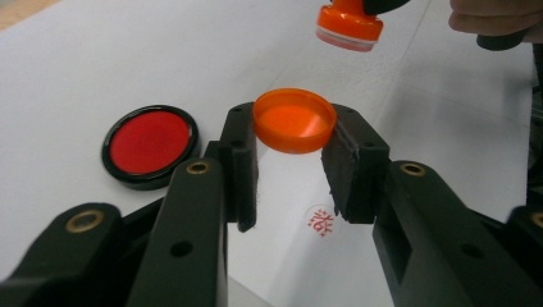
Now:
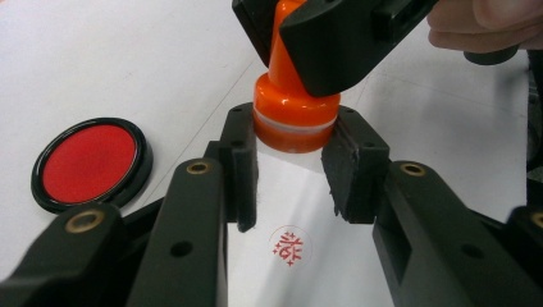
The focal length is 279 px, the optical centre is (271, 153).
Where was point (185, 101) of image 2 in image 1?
[228, 96]
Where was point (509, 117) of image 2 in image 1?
[513, 126]
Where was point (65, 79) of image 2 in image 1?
[121, 71]
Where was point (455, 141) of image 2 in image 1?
[465, 144]
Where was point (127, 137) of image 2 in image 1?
[181, 123]
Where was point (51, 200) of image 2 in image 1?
[119, 170]
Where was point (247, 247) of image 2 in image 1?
[285, 220]
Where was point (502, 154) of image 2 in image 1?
[506, 157]
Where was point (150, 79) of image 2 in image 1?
[196, 75]
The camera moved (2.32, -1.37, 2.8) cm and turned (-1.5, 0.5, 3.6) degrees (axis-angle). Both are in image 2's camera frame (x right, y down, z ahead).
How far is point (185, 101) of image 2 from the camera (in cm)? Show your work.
Match in image 1: (228, 96)
Lens distortion: small
Without the rotation = (228, 96) rotated by (1.5, -0.5, -3.6) degrees = (222, 91)
Disparity in x = 222 - 185 = 37 px
Pixels from centre = 222 - 271 = -49 px
Depth = (focal length × move right - pixels from centre × move ahead) / disparity = (279 × 2.32 - (-49) × 2.8) / 37 = (647.28 - (-137.2)) / 37 = 784.48 / 37 = 21.2 cm
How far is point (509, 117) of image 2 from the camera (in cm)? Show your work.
Match in image 1: (513, 126)
Lens distortion: small
Without the rotation = (513, 126) rotated by (1.5, -0.5, -3.6) degrees = (507, 104)
Disparity in y = 104 - 117 = -13 px
Pixels from centre = 104 - 153 = -49 px
Depth = (focal length × move down - pixels from centre × move ahead) / disparity = (279 × (-1.37) - (-49) × 2.8) / (-13) = (-382.23 - (-137.2)) / (-13) = -245.03 / (-13) = 18.8 cm
